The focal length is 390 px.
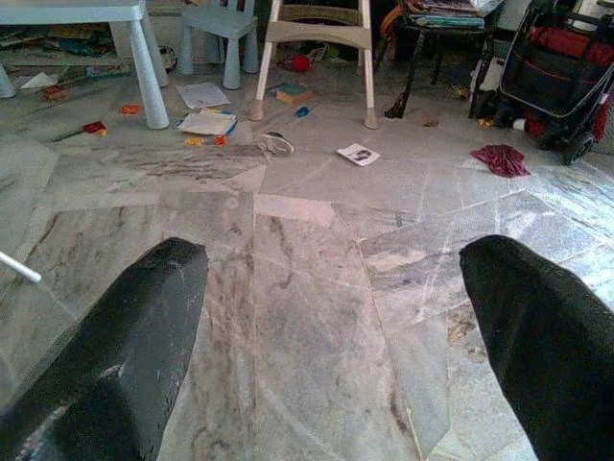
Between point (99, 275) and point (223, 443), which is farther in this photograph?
point (99, 275)

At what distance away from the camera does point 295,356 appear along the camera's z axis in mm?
890

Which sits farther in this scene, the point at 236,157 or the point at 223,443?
the point at 236,157

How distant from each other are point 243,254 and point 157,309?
1048 millimetres

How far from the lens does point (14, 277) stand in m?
0.999

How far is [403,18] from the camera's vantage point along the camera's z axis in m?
1.629

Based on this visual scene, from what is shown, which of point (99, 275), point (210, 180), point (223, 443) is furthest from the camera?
point (210, 180)

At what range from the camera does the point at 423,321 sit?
98.1 centimetres

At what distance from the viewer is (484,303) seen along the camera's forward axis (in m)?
0.092

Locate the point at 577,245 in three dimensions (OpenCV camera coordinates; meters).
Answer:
(0.858, 0.055, 1.238)

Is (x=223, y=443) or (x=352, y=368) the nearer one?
(x=223, y=443)

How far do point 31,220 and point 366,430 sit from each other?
43.11 inches

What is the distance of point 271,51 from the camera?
1.645 meters

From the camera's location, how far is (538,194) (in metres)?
1.426

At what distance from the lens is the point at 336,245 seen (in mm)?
1158

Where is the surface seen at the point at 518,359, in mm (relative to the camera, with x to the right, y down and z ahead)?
(43, 26, 78)

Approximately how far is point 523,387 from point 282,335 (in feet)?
2.900

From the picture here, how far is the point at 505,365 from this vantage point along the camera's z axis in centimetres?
8.3

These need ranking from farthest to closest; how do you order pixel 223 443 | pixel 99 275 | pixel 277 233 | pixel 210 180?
pixel 210 180 → pixel 277 233 → pixel 99 275 → pixel 223 443

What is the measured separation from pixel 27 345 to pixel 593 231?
1.646 meters

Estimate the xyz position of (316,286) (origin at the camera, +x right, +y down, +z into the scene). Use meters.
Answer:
(0.024, 0.156, 1.038)

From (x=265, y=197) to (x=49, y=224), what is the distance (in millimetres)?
644

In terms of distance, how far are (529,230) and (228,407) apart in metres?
1.065
